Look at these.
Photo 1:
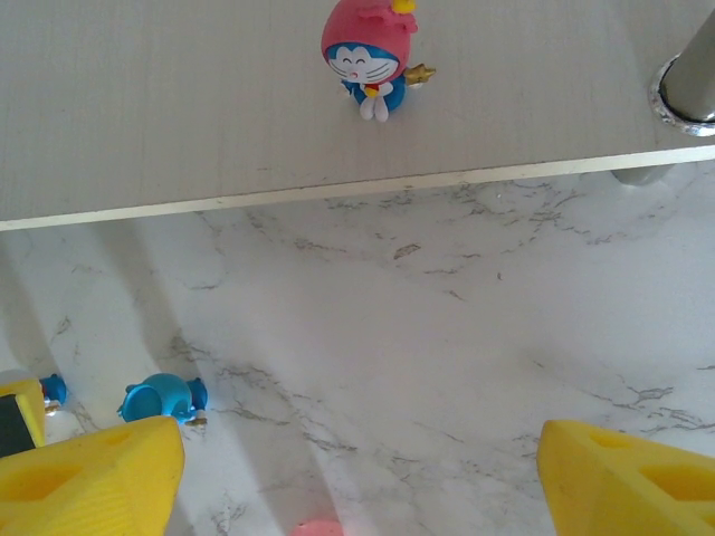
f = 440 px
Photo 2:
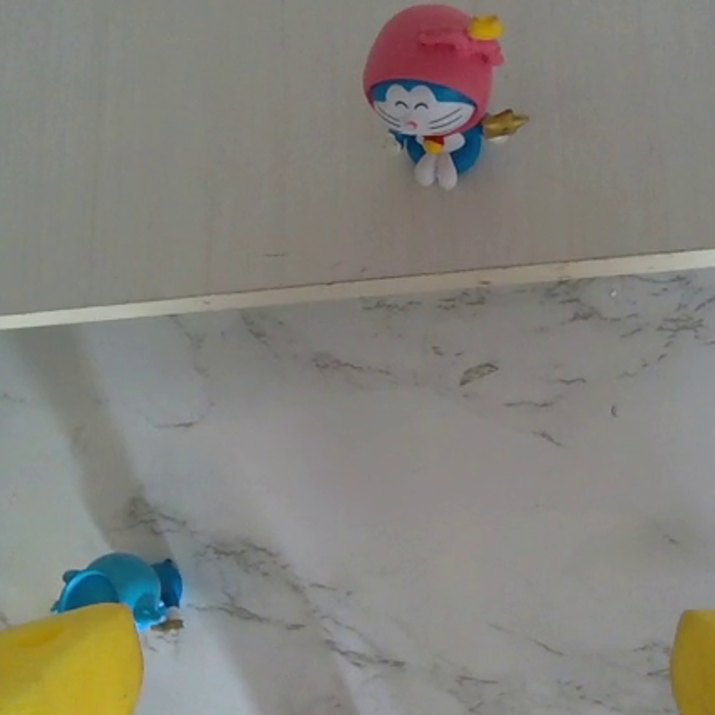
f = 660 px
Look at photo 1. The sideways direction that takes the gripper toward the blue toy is left.
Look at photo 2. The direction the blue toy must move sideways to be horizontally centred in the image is right.
